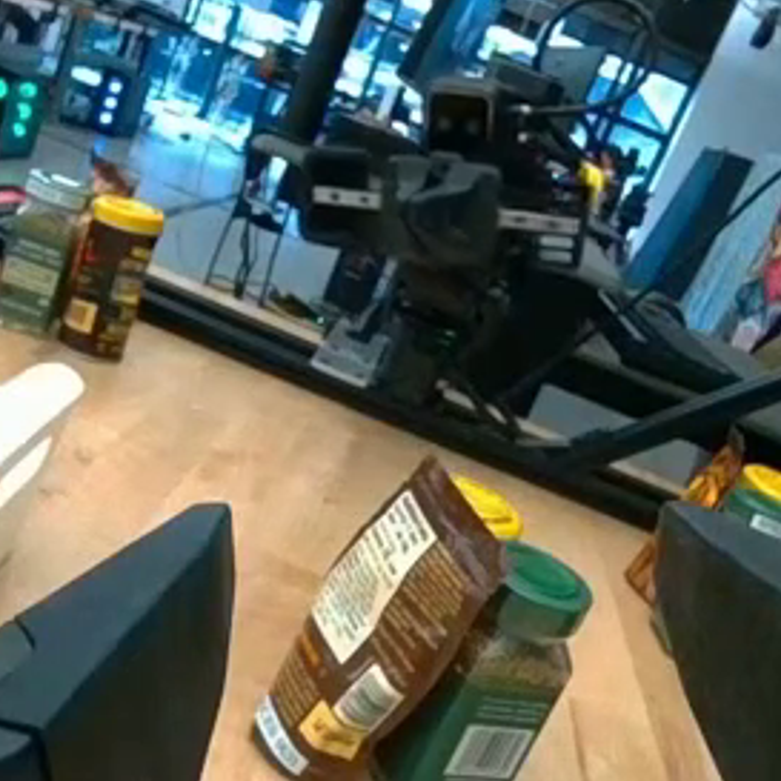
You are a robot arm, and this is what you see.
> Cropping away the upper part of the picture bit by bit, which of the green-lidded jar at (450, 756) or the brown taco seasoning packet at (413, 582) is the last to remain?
The green-lidded jar
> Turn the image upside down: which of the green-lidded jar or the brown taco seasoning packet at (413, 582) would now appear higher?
The green-lidded jar
